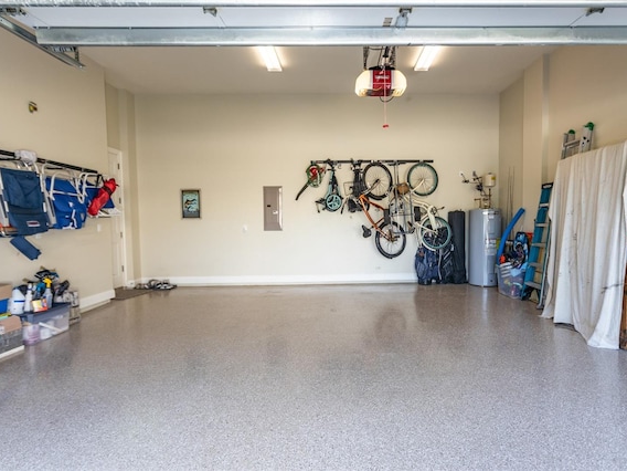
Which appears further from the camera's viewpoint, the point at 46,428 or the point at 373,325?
the point at 373,325

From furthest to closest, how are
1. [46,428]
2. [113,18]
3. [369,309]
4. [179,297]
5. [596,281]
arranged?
[179,297]
[369,309]
[596,281]
[113,18]
[46,428]

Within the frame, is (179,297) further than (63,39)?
Yes

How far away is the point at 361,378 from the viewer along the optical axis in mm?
2723

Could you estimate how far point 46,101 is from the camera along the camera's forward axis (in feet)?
14.0

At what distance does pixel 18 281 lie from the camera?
12.7 feet

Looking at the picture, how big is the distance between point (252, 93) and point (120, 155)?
2615 millimetres

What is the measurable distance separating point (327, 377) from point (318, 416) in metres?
0.54

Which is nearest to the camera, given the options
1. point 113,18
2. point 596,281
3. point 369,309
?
point 113,18

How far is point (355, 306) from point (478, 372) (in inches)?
89.2

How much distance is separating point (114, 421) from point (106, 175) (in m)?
4.17

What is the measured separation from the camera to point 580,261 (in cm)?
361

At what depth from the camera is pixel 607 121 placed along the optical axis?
152 inches

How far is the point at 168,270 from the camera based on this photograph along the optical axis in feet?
22.1

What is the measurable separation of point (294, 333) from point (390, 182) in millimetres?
3689

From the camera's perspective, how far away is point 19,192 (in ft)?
11.9

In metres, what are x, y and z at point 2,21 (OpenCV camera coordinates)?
(-2.29, -1.58, 2.65)

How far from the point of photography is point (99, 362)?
3206 millimetres

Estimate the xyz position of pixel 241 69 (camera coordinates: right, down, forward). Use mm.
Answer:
(-1105, -2565, 5377)

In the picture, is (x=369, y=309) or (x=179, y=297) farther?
(x=179, y=297)

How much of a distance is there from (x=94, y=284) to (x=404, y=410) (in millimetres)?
4747

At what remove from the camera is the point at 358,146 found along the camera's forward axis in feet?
21.2

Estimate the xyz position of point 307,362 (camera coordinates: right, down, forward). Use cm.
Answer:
(-5, 112, 307)
